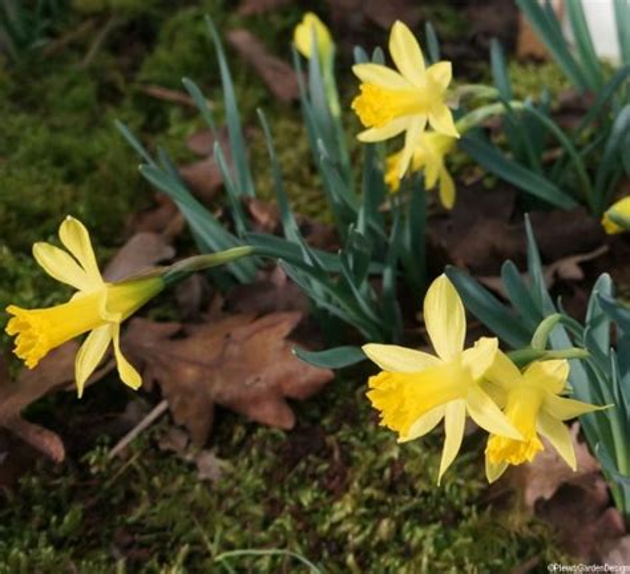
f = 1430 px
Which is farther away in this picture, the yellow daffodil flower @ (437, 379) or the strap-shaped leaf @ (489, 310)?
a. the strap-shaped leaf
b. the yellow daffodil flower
a.
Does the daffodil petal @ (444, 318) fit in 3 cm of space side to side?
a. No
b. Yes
b.
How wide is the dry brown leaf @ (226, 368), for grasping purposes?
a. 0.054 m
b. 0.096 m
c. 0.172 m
a.
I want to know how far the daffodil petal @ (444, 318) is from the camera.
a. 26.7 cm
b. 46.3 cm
b.
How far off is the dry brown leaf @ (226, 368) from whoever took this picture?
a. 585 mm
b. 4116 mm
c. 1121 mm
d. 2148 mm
a.
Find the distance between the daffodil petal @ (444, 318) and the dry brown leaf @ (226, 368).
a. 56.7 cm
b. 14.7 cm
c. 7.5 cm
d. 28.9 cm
b.
